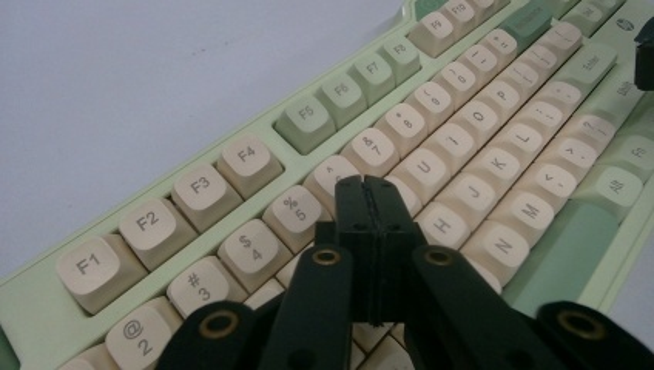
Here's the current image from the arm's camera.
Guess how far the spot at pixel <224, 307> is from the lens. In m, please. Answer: approximately 0.061 m
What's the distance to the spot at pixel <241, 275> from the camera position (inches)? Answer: approximately 4.0 in
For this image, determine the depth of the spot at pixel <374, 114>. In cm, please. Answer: approximately 14.1 cm
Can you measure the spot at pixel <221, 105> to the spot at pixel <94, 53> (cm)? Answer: approximately 9.2 cm
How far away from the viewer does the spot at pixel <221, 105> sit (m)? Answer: approximately 0.181 m
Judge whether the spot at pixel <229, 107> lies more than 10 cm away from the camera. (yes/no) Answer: yes
